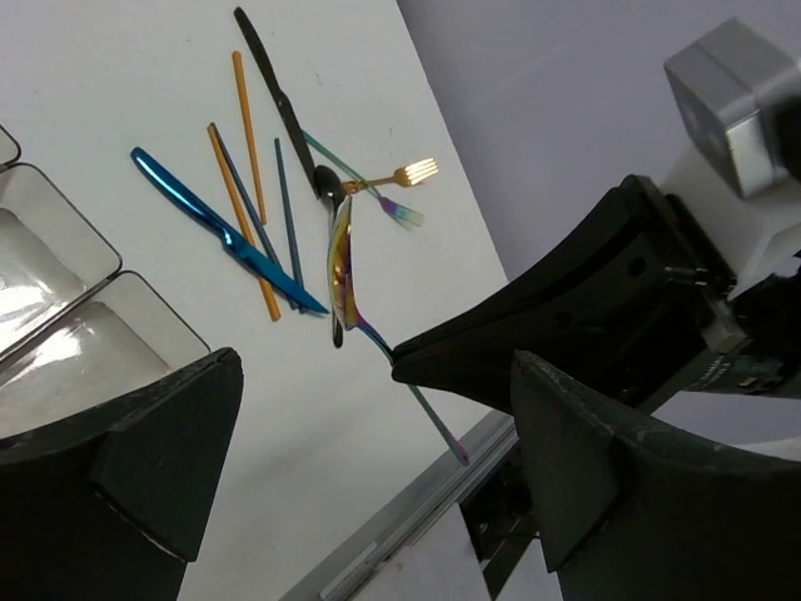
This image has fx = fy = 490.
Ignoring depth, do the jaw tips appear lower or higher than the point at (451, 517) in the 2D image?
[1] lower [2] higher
[2] higher
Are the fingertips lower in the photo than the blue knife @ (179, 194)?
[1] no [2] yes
[2] yes
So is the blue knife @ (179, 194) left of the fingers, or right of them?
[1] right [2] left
[2] left
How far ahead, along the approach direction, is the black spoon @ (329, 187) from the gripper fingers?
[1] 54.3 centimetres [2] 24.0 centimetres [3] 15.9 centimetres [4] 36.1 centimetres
[4] 36.1 centimetres
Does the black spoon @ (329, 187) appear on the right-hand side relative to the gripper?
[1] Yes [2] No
[2] No
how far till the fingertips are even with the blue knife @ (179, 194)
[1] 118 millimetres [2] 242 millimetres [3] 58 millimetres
[2] 242 millimetres
